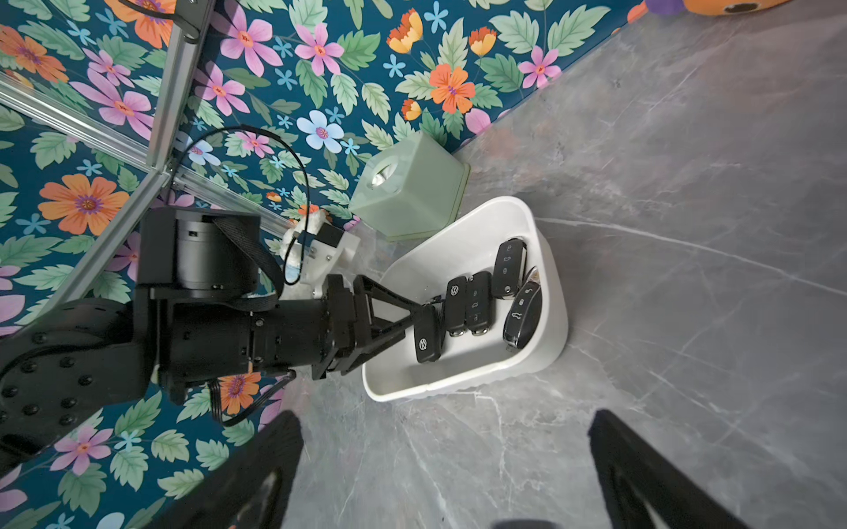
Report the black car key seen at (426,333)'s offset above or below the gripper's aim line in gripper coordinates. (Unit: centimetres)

down: 14.4 centimetres

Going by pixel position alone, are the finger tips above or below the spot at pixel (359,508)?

above

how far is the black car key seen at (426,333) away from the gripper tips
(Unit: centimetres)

25.9 centimetres

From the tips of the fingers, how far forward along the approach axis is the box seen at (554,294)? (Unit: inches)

5.5 inches

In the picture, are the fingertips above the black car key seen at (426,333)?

no

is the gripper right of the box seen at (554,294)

no

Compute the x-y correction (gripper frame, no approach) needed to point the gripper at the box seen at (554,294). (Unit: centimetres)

right: 9.3 centimetres, then down: 4.3 centimetres

